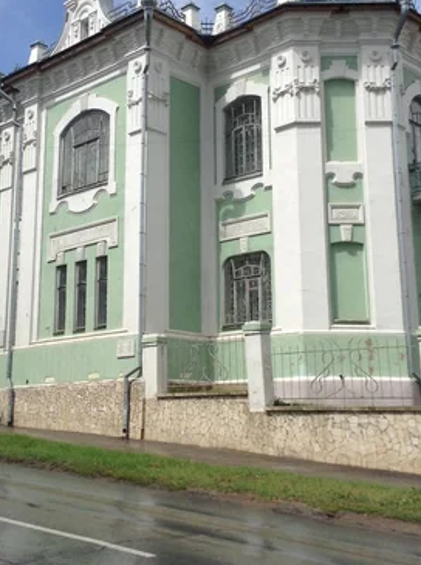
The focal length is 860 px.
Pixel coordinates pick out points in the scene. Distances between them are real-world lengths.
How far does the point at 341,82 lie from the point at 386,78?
105cm

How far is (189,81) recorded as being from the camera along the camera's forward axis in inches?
877

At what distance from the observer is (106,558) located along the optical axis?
295 inches

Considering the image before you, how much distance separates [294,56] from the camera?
20.3 metres

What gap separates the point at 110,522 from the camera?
30.5 ft

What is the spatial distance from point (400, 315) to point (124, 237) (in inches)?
268

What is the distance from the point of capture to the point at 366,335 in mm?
19131

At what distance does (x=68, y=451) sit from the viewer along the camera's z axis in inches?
596

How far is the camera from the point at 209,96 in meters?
22.6

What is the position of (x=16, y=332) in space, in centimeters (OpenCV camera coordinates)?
(-531, 135, 2348)

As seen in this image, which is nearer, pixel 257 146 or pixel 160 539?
pixel 160 539

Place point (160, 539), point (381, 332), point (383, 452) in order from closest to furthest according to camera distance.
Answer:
point (160, 539) → point (383, 452) → point (381, 332)

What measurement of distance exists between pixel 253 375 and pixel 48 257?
359 inches

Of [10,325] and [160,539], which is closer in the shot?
[160,539]

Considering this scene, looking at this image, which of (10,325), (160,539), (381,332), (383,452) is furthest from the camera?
(10,325)

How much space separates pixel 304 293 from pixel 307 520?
9.44 m

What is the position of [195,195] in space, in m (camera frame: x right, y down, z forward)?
(-0.38, -2.23, 22.04)

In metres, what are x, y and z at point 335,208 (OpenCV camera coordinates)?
(2.88, -1.72, 19.91)

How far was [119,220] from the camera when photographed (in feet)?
70.0

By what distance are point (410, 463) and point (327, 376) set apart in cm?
474

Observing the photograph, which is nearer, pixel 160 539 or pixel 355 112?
pixel 160 539

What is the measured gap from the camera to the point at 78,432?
20.2 meters

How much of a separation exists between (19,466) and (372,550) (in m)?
7.35
